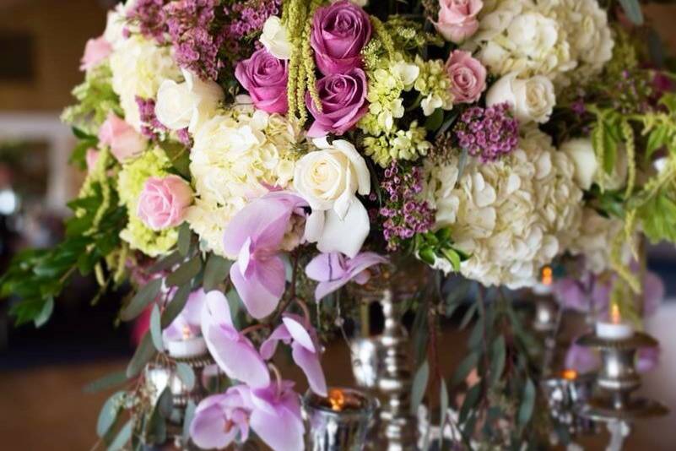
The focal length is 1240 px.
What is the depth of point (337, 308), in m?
1.26
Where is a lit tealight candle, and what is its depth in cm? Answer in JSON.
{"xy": [186, 345], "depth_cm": 123.5}
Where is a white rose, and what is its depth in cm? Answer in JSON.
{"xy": [334, 196], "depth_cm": 107.0}
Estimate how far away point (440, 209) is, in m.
1.16
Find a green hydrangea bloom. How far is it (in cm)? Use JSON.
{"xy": [131, 200], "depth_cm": 122.4}
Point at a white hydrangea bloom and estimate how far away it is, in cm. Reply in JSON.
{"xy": [508, 210], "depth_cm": 117.2}
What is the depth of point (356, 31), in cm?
108.6
